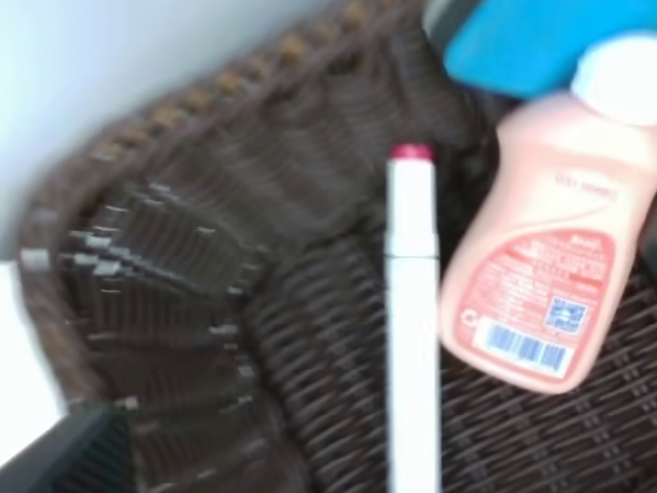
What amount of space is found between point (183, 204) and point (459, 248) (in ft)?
0.298

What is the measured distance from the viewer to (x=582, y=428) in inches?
11.71

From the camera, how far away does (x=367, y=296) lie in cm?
31.8

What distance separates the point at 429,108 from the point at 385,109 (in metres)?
0.017

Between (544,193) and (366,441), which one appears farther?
(366,441)

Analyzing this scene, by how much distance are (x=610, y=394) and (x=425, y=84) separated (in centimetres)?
12.5

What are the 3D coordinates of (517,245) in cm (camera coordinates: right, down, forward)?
(5.8, 0.0, 26.1)

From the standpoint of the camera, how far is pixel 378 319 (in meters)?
0.317

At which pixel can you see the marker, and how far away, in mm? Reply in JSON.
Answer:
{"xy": [412, 325], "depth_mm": 284}

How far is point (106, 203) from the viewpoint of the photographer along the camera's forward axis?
259mm

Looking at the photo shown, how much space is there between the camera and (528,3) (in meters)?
0.221

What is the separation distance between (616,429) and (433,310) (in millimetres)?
77

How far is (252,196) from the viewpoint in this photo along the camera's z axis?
0.291 m

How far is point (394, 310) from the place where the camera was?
0.943 feet

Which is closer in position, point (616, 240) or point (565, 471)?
point (616, 240)

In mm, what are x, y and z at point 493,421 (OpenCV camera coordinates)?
(59, 62, 305)

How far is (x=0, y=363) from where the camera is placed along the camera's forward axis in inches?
13.62
